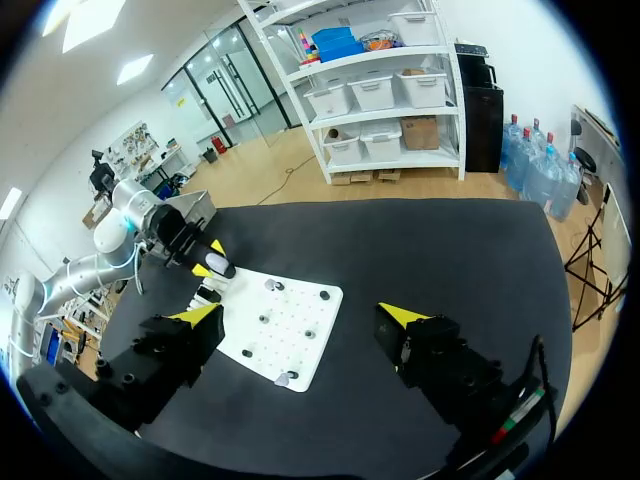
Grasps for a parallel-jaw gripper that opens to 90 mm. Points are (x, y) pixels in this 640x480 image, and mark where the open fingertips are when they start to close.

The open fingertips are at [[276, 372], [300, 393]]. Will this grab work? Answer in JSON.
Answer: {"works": true}

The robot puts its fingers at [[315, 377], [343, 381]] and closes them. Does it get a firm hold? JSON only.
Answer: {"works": false, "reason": "misses"}

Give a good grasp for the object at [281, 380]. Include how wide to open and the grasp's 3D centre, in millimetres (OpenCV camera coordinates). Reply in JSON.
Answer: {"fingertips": [[273, 380], [306, 381]], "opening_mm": 47, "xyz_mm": [-22, 186, 218]}

